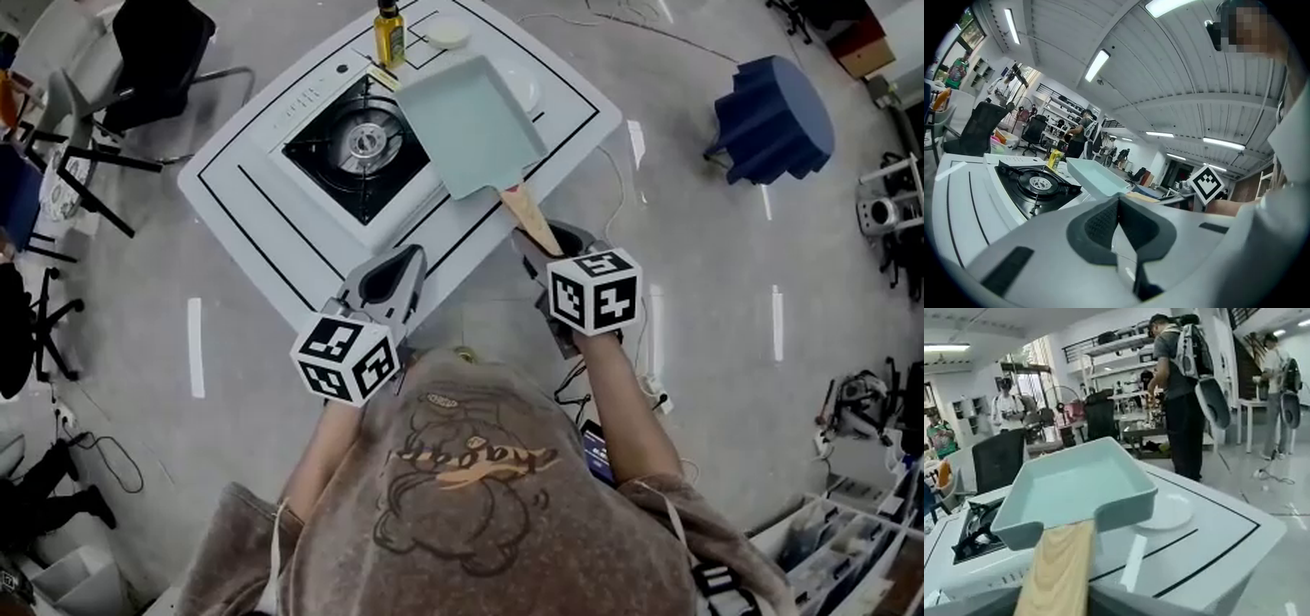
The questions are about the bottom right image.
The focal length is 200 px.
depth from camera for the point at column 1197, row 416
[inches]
66.8
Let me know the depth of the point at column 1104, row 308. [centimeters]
322.0
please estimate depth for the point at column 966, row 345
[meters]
2.326
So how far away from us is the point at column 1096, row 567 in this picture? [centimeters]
30.4
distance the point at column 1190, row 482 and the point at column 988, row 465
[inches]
43.8
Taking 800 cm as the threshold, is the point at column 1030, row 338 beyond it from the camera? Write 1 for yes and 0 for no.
0
